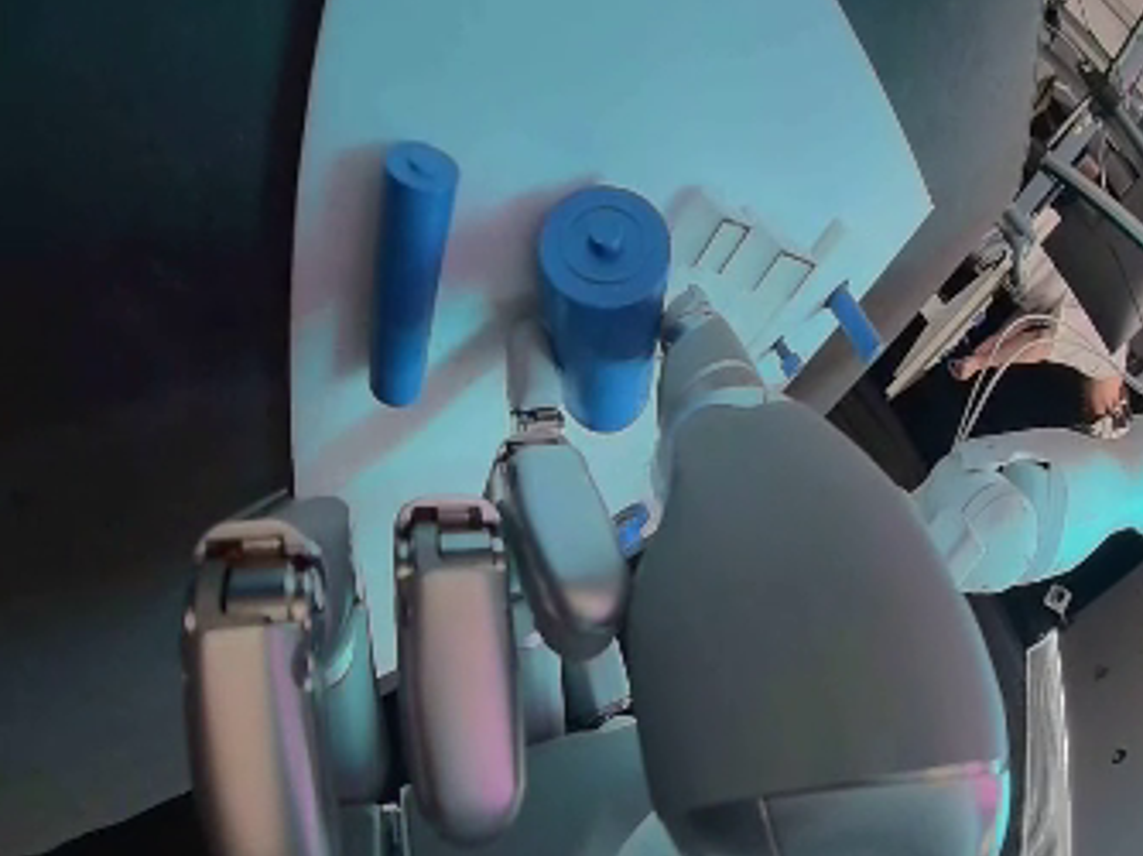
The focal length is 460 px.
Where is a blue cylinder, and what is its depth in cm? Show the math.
Position in the image: (412, 268)
Opposite edges: (393, 406), (424, 144)
Span in pixels = sqrt((424 - 393)**2 + (406 - 144)**2) = 264 px
Real span ~ 5.1 cm
Distance = focal length * real span / span in pixels = 460 * 5.1 / 264 = 8.9 cm
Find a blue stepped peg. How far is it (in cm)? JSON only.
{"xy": [604, 292], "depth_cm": 10.5}
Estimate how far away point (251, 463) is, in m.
0.105
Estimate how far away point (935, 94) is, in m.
0.184
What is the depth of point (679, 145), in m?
0.122
